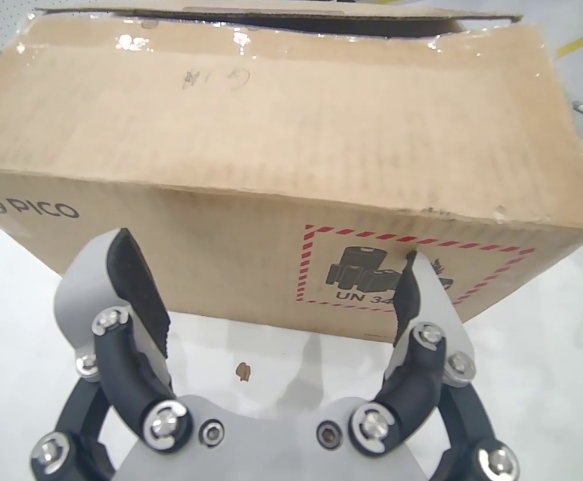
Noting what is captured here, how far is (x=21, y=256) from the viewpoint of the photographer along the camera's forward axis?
26.5 cm

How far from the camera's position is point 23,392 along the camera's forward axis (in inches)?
7.80

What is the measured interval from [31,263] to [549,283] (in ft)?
1.76

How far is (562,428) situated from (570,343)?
77 millimetres

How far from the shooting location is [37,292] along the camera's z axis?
24.6 centimetres

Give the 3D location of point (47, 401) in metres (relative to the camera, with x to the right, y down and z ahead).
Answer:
(-0.192, 0.128, 0.198)

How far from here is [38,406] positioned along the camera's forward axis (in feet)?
0.64

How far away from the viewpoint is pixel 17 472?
0.564 ft

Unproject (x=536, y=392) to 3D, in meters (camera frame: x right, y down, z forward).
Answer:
(0.203, 0.126, 0.231)

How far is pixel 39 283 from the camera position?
9.85 inches

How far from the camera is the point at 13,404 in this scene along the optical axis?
19.3 cm

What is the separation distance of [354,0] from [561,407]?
341.4 centimetres

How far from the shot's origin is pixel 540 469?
200 mm

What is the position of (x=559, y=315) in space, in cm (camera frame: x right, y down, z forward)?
(25.7, 7.2, 27.0)

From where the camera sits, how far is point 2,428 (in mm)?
183
